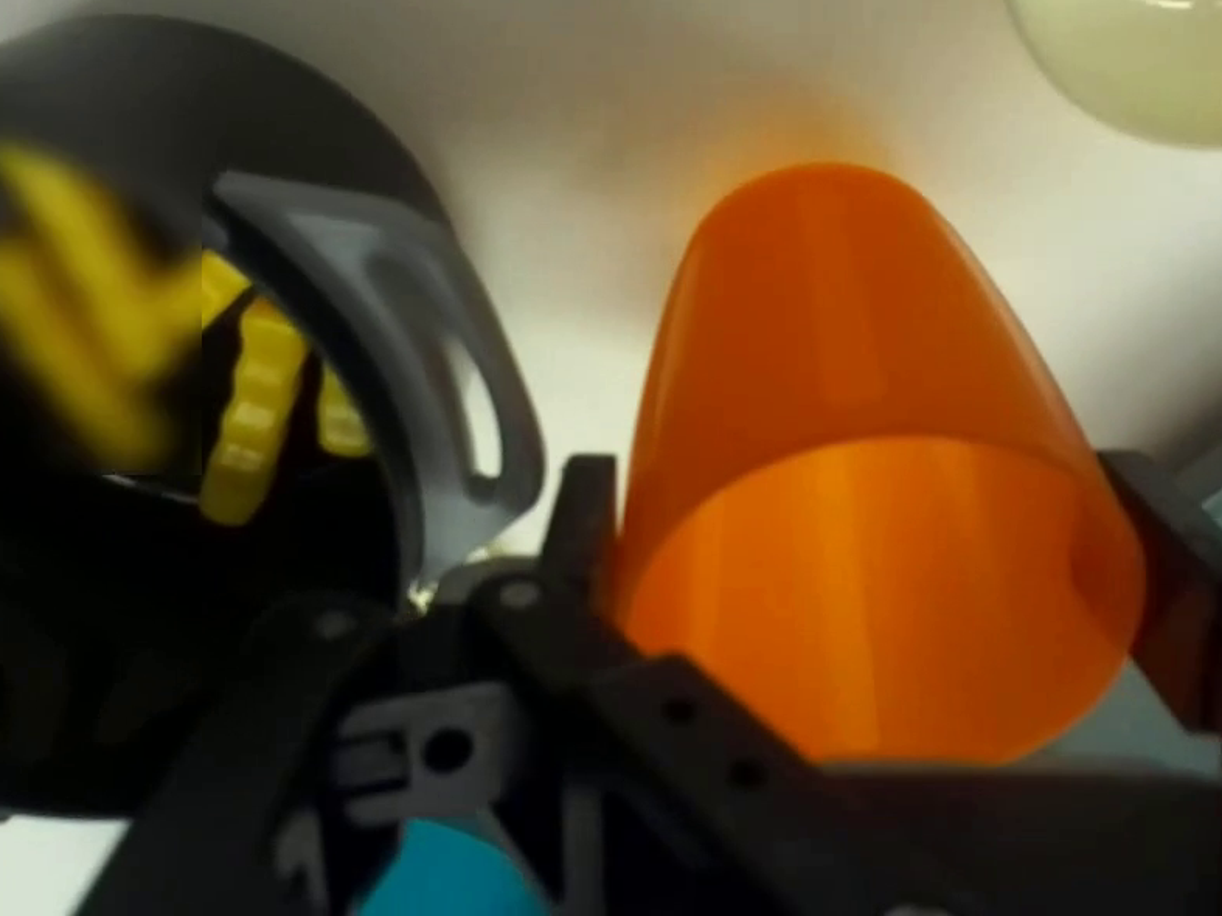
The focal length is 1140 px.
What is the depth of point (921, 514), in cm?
18.4
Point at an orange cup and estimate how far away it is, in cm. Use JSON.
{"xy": [876, 548], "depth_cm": 18.4}
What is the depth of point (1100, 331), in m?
0.24
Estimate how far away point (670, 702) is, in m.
0.09
